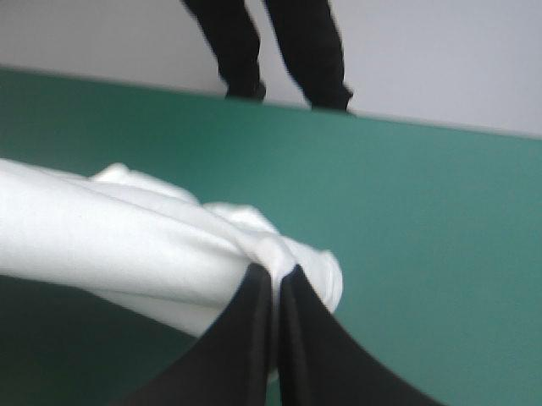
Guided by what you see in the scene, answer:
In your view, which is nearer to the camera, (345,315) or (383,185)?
(345,315)

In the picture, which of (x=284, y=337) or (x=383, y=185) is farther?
(x=383, y=185)

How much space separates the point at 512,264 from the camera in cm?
36.6

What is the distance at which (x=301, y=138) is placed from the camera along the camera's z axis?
1.431 ft

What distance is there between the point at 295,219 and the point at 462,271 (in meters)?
0.150

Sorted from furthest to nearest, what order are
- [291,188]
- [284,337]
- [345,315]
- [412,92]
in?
[412,92]
[291,188]
[345,315]
[284,337]

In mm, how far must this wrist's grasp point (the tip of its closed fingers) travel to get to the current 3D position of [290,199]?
276

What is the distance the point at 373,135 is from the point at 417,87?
1.079 m

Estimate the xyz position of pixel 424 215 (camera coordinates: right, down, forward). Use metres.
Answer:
(0.143, 0.030, 0.390)

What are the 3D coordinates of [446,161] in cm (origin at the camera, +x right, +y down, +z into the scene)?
(17.8, -2.2, 42.3)

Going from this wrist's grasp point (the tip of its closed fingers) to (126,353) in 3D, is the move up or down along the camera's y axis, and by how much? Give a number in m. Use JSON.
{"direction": "down", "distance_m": 0.099}

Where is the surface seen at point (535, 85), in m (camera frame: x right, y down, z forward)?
(0.897, -0.333, 1.428)

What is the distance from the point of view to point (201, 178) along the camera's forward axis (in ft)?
1.338

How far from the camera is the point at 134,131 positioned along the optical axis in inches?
17.19

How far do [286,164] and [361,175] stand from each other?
0.074 m

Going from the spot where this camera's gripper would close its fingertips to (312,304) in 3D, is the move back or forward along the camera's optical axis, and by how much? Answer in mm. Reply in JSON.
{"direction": "back", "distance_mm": 28}

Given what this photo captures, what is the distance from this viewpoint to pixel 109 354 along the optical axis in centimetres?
32.6

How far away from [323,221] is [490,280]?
148 millimetres

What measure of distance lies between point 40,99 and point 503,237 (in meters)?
0.485

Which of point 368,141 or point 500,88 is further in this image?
point 500,88

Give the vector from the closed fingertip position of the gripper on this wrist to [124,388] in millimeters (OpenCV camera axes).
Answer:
(-110, 121, 191)

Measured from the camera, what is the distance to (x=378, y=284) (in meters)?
0.356

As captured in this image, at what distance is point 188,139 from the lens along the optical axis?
0.433 metres

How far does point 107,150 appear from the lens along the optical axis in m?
0.424

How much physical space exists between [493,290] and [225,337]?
1.121ft

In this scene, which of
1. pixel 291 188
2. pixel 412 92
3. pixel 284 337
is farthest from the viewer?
pixel 412 92

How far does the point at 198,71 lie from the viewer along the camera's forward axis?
1.527 metres
